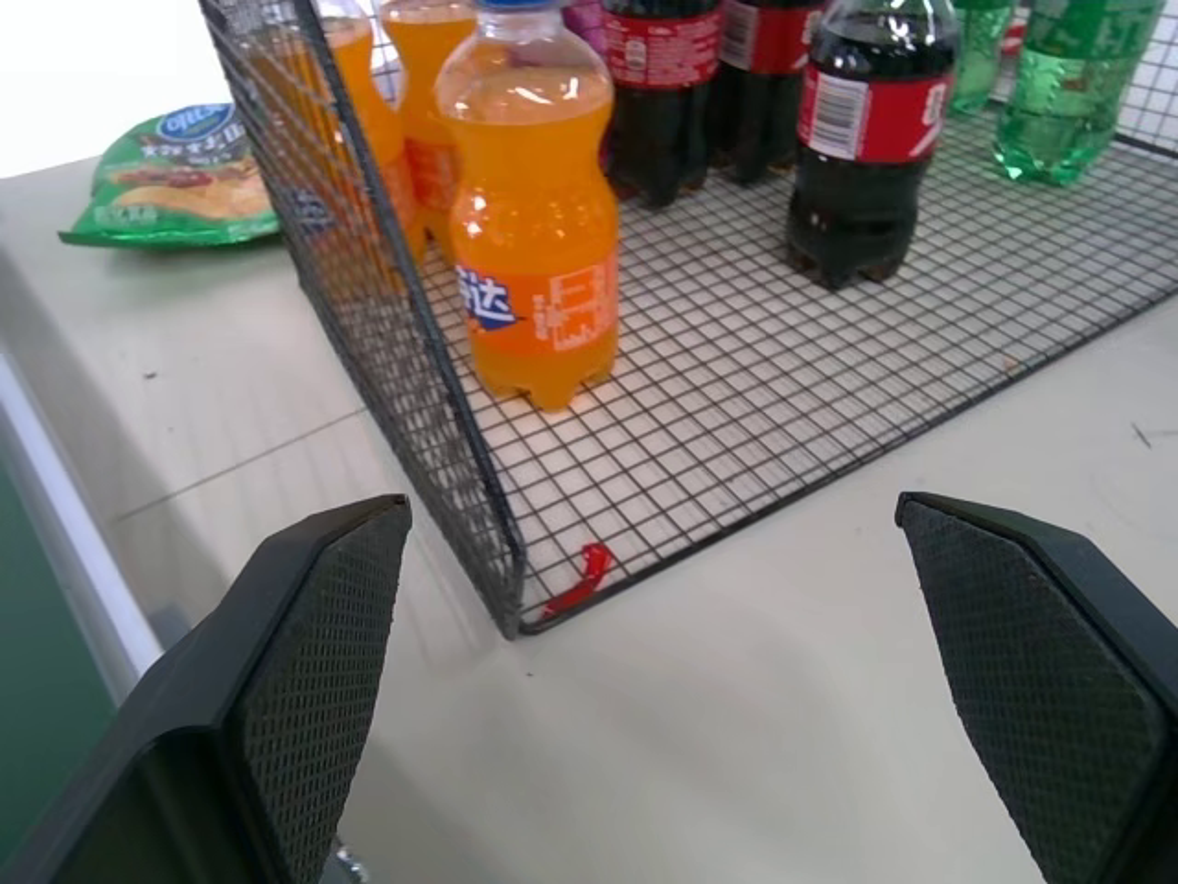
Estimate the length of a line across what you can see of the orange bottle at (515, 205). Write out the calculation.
Real span ~ 5.6 cm
Edge pixels: (452, 208), (614, 201)
Apparent span = sqrt((614 - 452)**2 + (208 - 201)**2) = 162 px
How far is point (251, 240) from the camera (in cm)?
41.4
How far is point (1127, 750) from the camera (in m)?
0.061
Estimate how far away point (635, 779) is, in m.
0.188
